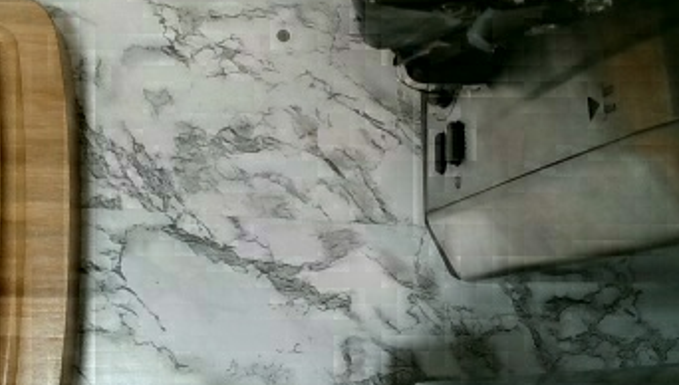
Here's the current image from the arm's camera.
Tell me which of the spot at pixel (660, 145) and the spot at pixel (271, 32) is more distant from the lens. The spot at pixel (271, 32)
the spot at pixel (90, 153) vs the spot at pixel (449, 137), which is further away The spot at pixel (90, 153)
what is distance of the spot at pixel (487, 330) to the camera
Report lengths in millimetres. 279 mm
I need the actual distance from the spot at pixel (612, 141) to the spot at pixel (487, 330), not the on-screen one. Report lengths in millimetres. 158 mm
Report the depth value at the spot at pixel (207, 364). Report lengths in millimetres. 256 mm
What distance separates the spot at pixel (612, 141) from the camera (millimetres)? 140 mm
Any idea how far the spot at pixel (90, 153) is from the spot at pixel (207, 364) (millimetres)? 102 mm
